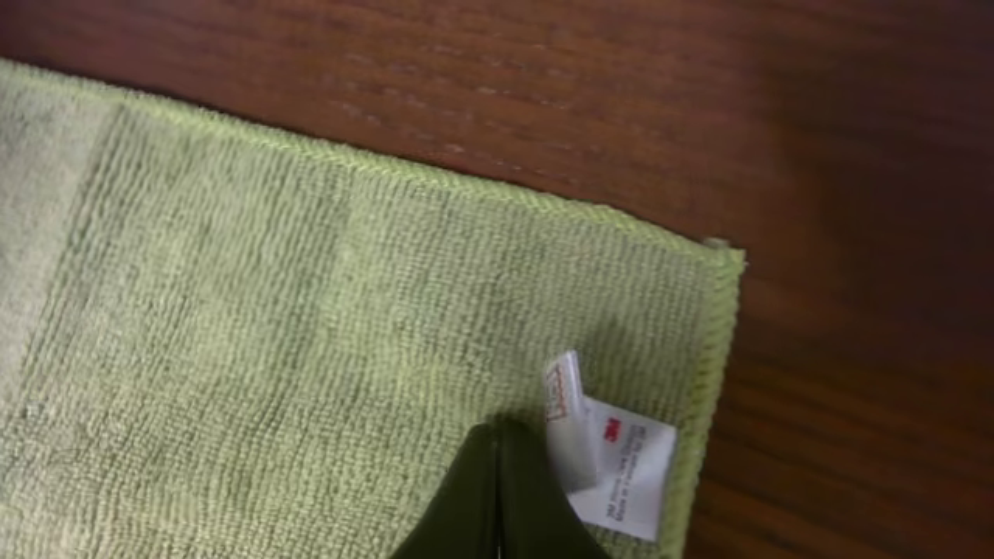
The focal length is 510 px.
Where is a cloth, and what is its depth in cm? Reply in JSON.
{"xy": [311, 311], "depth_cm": 11.0}
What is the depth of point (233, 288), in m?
0.113
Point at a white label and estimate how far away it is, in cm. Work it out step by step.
Pixel: (612, 465)
Edge pixels: (547, 433), (671, 458)
Span in the image = sqrt((671 - 547)**2 + (458 - 433)**2) = 126 px
True span ~ 2.4 cm
Distance = focal length * true span / span in the image = 510 * 2.4 / 126 = 9.7 cm
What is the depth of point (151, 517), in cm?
10.8
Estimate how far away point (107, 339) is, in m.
0.115
